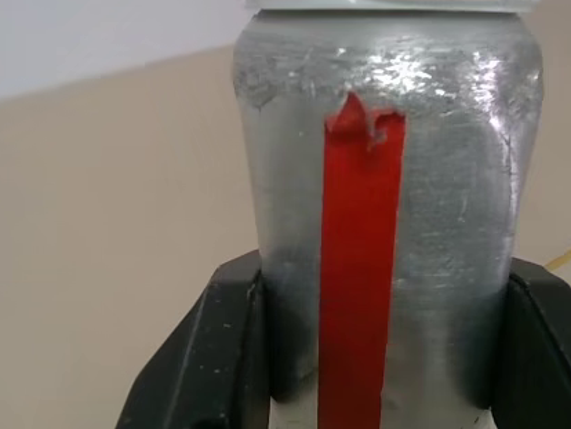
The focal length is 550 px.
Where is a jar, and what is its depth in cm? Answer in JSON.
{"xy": [386, 248], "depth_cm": 6.8}
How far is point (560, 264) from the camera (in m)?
0.270
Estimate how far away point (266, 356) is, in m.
0.085
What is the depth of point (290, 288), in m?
0.078
